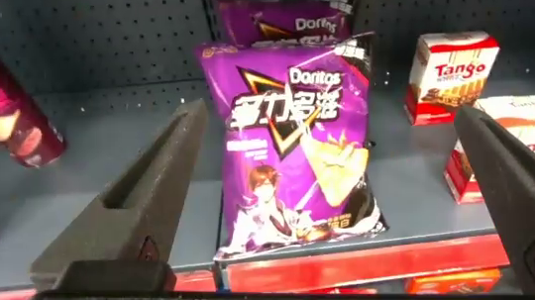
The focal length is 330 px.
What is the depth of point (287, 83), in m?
0.335
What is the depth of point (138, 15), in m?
0.465
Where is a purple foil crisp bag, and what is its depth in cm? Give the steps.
Position in the image: (289, 90)
Edge pixels: (285, 47), (299, 243)
Span in pixels = √((299 - 285)² + (243 - 47)²) = 196 px
Real span ≈ 21.3 cm
Depth = focal length × real span / span in pixels = 330 × 21.3 / 196 = 35.9 cm
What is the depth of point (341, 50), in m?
0.356
